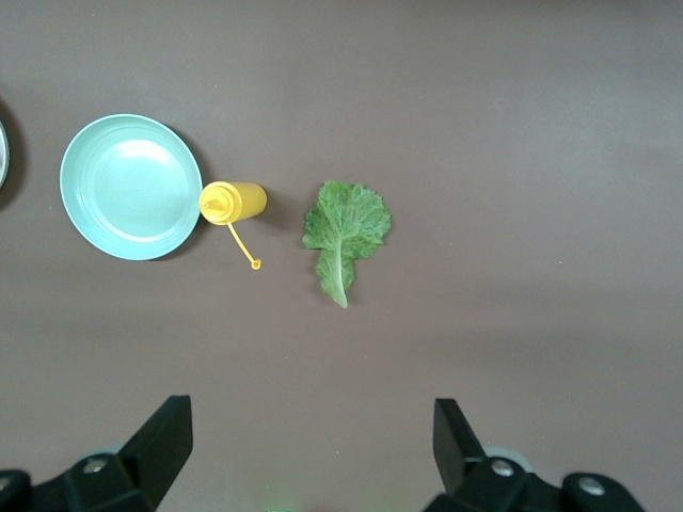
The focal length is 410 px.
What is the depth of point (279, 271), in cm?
60.7
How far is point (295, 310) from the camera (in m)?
0.618
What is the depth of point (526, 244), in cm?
58.9
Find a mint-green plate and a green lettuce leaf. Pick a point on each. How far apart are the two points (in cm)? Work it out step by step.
Mint-green plate: pixel (129, 176), depth ~ 57.8 cm
Green lettuce leaf: pixel (349, 219), depth ~ 57.4 cm
Difference in the image plane ~ 31.6 cm
Depth difference = 57.8 - 57.4 = 0.4 cm
Distance = sqrt(difference in the image plane**2 + depth difference**2) = sqrt(31.6**2 + 0.4**2) = 31.6 cm
